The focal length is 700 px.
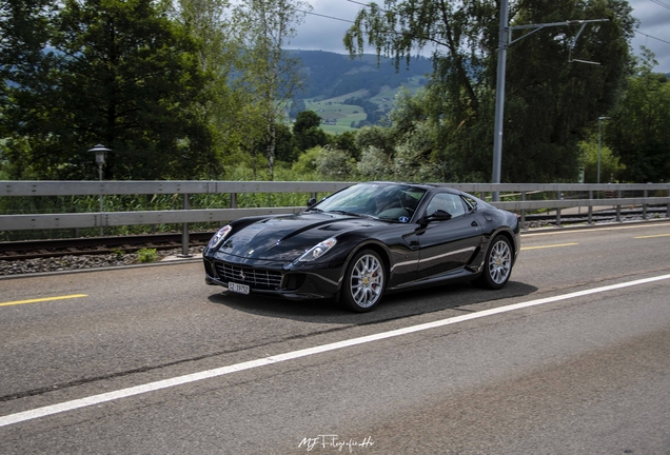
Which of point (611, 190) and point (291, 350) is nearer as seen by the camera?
point (291, 350)

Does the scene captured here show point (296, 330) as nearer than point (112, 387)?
No

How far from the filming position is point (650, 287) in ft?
32.2

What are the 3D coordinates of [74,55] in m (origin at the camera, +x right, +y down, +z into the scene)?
(-10.64, -7.03, 28.69)

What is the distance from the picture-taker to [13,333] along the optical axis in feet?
20.0

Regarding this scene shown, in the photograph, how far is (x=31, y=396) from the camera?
4461mm

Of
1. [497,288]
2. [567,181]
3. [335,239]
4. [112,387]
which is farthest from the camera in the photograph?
[567,181]

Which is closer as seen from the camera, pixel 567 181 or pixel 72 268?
pixel 72 268

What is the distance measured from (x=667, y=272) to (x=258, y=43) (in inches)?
1349

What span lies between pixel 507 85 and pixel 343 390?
33529 mm

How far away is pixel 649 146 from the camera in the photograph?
7988 centimetres

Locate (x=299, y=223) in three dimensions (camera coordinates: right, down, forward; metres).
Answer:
(-0.38, -0.04, 7.67)

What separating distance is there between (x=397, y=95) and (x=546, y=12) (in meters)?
17.3

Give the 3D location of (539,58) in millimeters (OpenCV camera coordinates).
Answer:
(10497, -8662, 36031)

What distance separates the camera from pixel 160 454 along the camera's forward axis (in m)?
3.67

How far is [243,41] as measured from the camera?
139 ft

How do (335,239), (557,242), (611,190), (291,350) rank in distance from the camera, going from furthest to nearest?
(611,190), (557,242), (335,239), (291,350)

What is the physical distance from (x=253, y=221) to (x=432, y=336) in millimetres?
2551

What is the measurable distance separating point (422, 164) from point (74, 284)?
112ft

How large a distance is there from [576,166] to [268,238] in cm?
3290

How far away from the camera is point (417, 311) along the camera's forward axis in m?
7.61

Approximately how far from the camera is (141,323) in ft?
21.5

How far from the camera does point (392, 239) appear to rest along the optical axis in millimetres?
7590
